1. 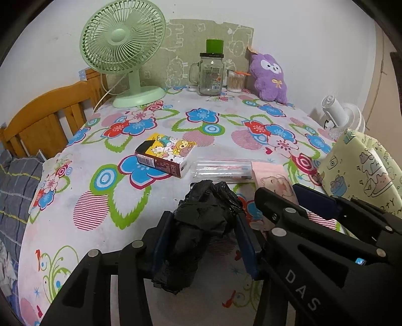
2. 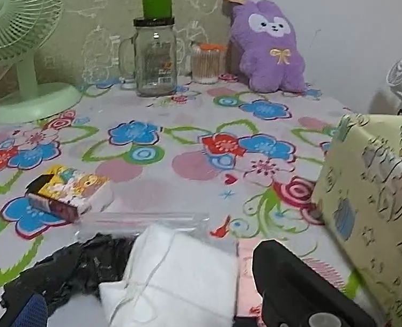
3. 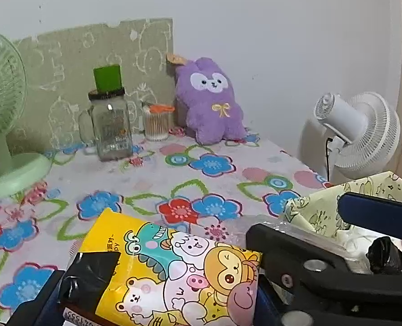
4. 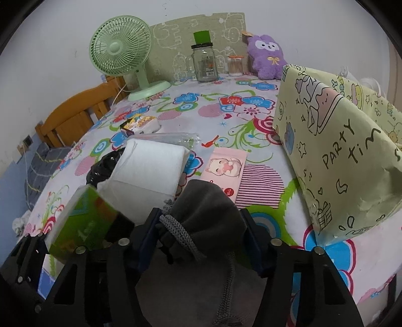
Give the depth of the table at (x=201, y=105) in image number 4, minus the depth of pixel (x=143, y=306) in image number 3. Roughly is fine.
217 millimetres
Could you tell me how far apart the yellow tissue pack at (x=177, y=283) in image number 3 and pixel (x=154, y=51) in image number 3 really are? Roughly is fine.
619 millimetres
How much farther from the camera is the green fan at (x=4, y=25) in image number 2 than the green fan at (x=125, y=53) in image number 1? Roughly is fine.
140 millimetres
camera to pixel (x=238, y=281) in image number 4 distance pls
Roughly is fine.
87 millimetres
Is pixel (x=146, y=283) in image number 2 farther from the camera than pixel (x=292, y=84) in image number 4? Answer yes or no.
yes
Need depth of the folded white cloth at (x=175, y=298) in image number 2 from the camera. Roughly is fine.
174 millimetres
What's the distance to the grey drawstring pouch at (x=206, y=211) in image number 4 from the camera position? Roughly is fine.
90 millimetres
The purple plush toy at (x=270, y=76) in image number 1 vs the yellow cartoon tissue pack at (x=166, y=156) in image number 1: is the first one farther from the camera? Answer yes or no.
yes
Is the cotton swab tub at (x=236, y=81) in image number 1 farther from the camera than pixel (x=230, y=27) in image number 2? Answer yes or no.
no
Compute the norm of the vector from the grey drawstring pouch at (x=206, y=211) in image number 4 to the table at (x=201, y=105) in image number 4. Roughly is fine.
266 millimetres
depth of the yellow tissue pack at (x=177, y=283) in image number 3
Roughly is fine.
91 millimetres
